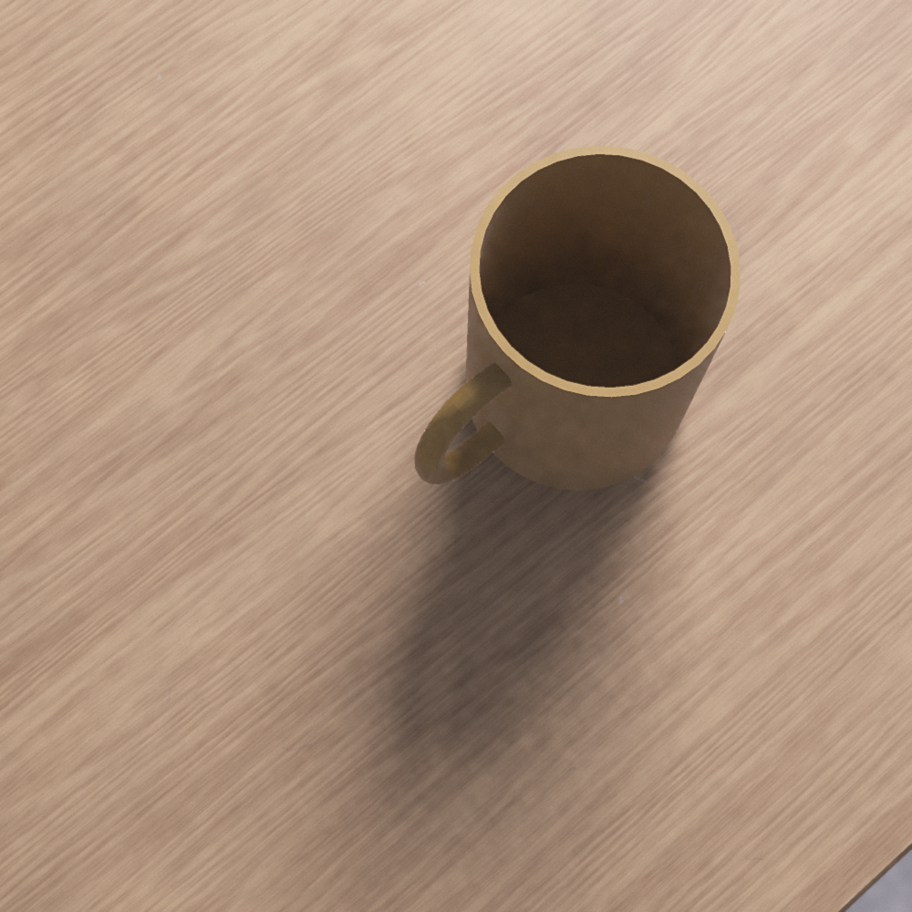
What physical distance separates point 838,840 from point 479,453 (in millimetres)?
189

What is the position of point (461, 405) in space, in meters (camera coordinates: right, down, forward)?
(0.002, -0.016, 0.491)

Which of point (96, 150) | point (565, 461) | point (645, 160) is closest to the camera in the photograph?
point (645, 160)

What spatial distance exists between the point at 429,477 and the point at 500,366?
2.06 inches

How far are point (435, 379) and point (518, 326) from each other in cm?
3.9

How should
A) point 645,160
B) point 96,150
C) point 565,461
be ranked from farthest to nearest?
point 96,150, point 565,461, point 645,160

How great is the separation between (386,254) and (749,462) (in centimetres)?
16.4

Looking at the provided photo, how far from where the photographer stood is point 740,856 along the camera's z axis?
0.55 metres

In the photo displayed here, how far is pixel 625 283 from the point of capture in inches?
23.27

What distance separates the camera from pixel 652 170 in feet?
1.64

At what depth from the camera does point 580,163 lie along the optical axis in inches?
19.83

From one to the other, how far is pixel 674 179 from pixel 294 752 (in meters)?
0.24

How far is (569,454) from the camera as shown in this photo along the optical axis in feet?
1.77

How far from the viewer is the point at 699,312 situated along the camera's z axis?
0.54m

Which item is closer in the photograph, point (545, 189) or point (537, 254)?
point (545, 189)

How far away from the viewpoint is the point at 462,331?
0.60 meters

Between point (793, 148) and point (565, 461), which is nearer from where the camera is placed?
point (565, 461)

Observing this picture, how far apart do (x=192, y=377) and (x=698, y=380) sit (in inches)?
7.96

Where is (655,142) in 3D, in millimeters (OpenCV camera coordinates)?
(81, -127, 625)

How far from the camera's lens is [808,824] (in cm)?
55.1

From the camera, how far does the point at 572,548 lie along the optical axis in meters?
0.58

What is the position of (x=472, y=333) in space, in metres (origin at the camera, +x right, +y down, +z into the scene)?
(0.006, -0.041, 0.513)
